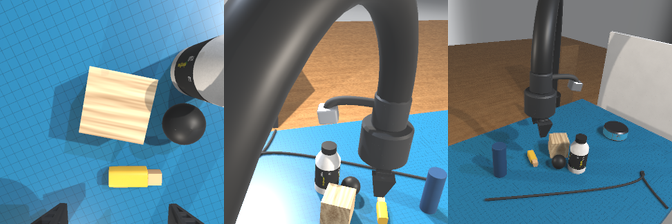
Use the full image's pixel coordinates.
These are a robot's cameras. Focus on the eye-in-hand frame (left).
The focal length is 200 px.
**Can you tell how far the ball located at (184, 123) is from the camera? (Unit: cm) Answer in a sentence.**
The ball located at (184, 123) is at a depth of 16.8 centimetres.

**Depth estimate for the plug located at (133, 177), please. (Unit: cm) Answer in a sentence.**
The plug located at (133, 177) sits 20.2 centimetres from the camera.

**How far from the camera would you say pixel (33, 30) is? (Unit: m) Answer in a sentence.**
Pixel (33, 30) sits 0.194 metres from the camera.

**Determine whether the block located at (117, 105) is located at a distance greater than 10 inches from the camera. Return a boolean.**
false

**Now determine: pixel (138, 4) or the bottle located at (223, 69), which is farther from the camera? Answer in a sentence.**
When pixel (138, 4) and the bottle located at (223, 69) are compared by camera distance, the farther is pixel (138, 4).

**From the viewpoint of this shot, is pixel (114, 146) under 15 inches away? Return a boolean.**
true

